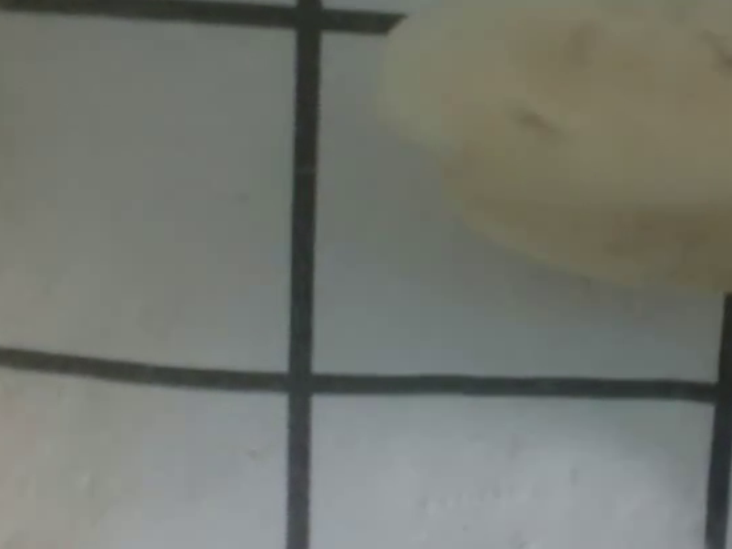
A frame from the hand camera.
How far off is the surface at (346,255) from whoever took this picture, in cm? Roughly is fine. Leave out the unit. 14
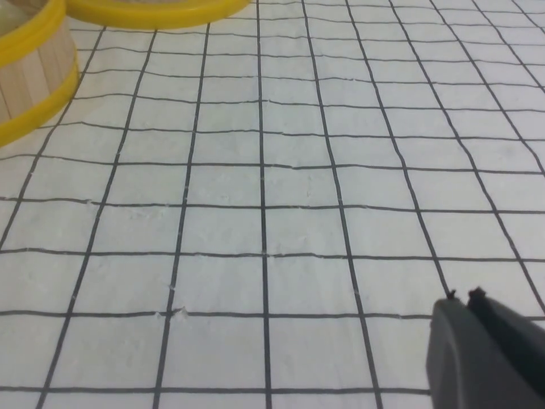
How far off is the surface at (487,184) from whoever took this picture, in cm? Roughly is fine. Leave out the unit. 35
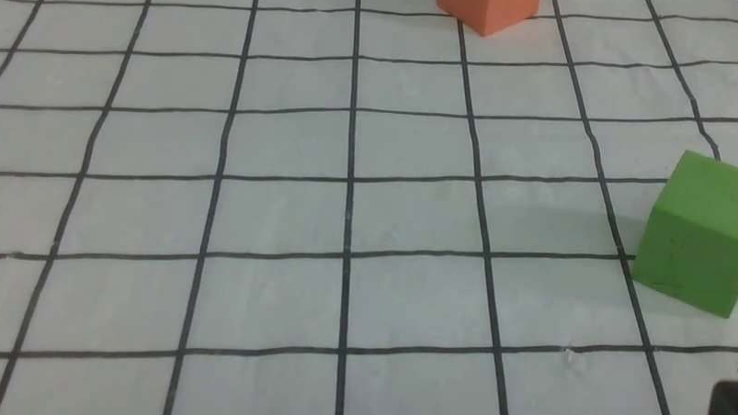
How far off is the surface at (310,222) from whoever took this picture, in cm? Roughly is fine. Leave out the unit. 30
